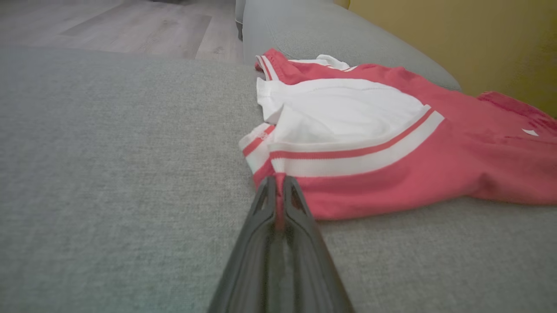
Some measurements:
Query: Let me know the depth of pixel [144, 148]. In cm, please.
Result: 11.4 centimeters
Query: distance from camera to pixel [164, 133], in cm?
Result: 12.5 centimeters
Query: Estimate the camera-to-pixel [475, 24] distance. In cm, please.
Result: 57.8 centimeters
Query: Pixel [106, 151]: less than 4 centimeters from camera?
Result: no
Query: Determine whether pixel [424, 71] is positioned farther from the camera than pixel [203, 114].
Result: yes
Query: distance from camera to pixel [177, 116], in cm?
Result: 13.9 centimeters
